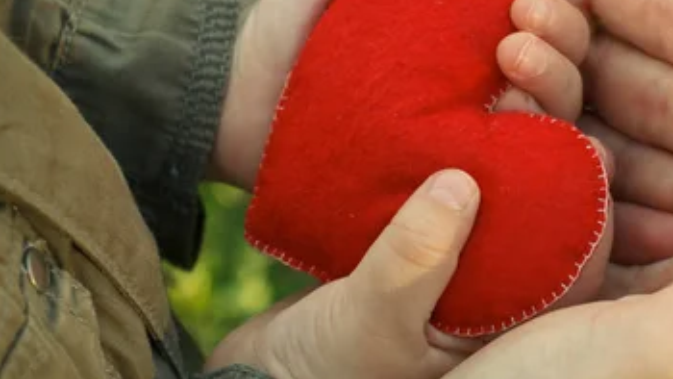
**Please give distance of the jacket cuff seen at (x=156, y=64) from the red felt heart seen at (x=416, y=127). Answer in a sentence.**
The estimated distance from the red felt heart seen at (x=416, y=127) to the jacket cuff seen at (x=156, y=64) is 72 millimeters.

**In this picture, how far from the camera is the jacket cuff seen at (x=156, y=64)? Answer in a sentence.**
The camera sees the jacket cuff seen at (x=156, y=64) at a depth of 476 millimeters.

